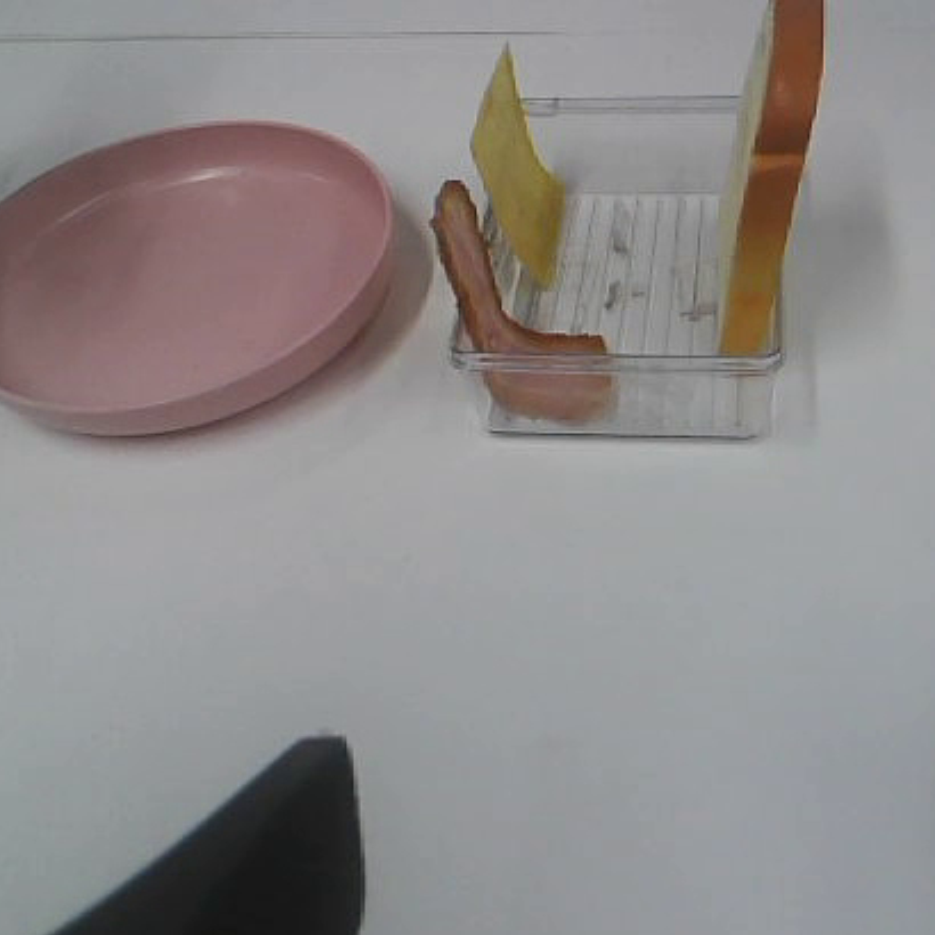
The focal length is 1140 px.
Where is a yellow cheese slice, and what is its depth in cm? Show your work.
Pixel: (525, 192)
Edges: (486, 90), (555, 271)
Span in pixels = √((555 − 486)² + (271 − 90)²) = 194 px
Real span ≈ 8.9 cm
Distance = focal length × real span ÷ span in pixels = 1140 × 8.9 ÷ 194 = 52.3 cm
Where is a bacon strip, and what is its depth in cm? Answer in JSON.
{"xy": [564, 397], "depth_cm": 46.3}
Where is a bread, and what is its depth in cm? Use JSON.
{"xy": [783, 80], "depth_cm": 41.0}
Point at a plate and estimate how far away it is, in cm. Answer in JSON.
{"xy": [174, 274], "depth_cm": 55.4}
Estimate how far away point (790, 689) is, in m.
0.395
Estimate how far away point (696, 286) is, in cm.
53.7
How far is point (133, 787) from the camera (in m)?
0.386
